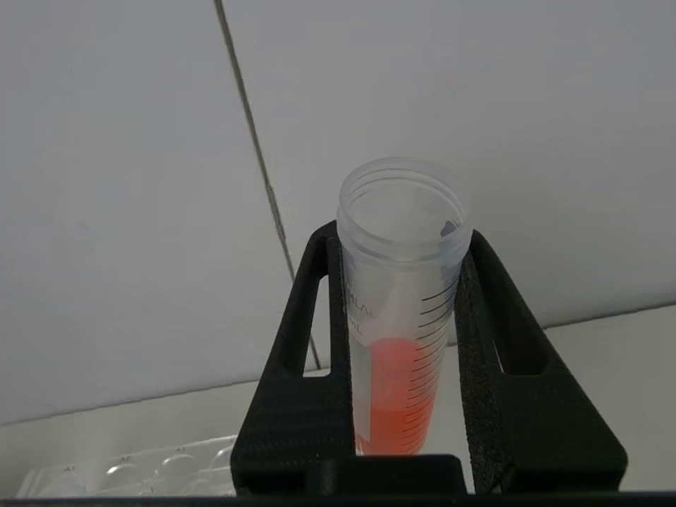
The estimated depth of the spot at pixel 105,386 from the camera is 436 mm.
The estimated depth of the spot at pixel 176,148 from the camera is 293 mm.
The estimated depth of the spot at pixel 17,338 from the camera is 386 mm.
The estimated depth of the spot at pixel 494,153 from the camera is 322 mm.
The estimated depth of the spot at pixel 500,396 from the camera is 72 mm.
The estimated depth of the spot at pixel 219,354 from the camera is 423 mm.
